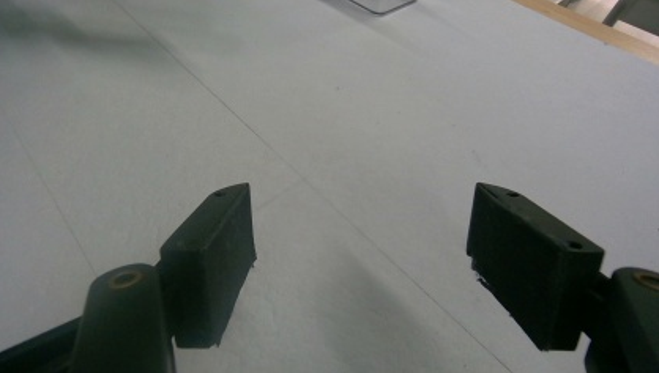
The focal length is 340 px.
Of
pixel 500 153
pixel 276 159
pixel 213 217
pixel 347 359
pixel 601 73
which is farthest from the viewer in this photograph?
pixel 601 73

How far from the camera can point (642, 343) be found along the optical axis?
0.05 m

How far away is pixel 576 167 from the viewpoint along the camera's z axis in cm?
19.5

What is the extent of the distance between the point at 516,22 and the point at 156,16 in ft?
0.96

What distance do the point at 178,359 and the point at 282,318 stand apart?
37 mm

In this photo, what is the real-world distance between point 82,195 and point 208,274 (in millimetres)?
116

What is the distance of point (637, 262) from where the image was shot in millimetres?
160

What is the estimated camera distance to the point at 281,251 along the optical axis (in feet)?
0.47

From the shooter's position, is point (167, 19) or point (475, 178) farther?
point (167, 19)

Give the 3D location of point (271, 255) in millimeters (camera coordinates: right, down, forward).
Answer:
(-24, 29, 141)

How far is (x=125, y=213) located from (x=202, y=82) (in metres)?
0.09

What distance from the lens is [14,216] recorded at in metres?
0.14

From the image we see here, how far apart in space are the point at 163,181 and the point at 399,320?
12.0 cm

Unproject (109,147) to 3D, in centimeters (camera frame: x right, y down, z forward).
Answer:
(-10.7, -1.9, 16.6)

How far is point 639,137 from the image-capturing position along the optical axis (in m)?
0.22

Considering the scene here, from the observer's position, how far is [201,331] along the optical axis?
2.76 inches

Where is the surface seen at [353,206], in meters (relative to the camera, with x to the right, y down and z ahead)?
(0.011, 0.010, 0.161)

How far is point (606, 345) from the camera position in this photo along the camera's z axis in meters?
0.06

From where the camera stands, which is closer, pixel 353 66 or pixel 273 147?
pixel 273 147

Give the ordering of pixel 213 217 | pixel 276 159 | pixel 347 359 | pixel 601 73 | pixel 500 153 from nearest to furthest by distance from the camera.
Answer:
pixel 213 217 < pixel 347 359 < pixel 276 159 < pixel 500 153 < pixel 601 73

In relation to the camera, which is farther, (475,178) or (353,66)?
(353,66)

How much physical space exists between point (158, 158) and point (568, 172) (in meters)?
0.22

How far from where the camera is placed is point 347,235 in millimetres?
151
